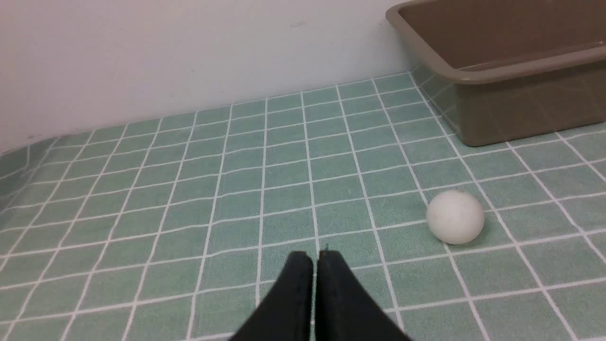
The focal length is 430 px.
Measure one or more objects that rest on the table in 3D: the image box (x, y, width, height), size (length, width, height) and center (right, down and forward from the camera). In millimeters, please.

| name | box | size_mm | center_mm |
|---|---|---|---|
| white ball | [427, 189, 57, 55] | [36, 29, 31] | [111, 38, 313] |

